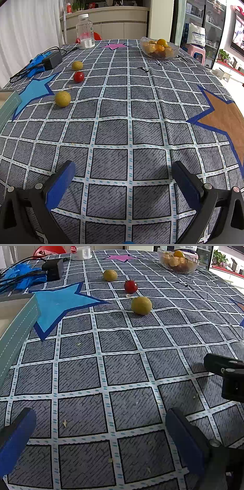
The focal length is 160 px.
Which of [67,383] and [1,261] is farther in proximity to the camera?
[1,261]

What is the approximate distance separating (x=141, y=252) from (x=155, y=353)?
0.554 m

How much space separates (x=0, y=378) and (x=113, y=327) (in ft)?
0.446

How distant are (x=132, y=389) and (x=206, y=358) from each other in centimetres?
8.3

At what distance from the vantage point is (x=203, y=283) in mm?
325

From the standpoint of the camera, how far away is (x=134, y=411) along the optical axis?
0.121 meters

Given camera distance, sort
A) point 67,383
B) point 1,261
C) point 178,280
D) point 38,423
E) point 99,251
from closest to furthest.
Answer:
point 38,423 → point 67,383 → point 178,280 → point 99,251 → point 1,261

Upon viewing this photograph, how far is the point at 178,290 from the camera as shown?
27.2cm

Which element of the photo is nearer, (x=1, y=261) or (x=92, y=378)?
(x=92, y=378)

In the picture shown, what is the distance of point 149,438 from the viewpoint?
0.352 feet

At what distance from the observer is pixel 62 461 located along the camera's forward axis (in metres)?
0.091

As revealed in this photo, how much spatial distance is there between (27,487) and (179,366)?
0.547ft

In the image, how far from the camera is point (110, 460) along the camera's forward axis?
0.313 feet

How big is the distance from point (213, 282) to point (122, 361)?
15.36 inches

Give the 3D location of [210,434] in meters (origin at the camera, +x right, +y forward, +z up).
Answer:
(0.075, 0.109, -0.054)

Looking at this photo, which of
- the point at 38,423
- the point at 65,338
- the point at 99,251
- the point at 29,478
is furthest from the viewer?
the point at 99,251

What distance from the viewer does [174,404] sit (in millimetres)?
125

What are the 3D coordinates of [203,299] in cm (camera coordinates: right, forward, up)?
(16.2, 26.2, 12.9)

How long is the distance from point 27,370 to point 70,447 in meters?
0.087

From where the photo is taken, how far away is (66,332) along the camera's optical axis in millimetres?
174

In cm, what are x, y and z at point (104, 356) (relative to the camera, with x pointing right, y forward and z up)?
(-1.7, 15.3, 1.1)

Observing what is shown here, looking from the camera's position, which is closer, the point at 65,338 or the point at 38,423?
the point at 38,423

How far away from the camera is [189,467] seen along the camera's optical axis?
6.9 cm
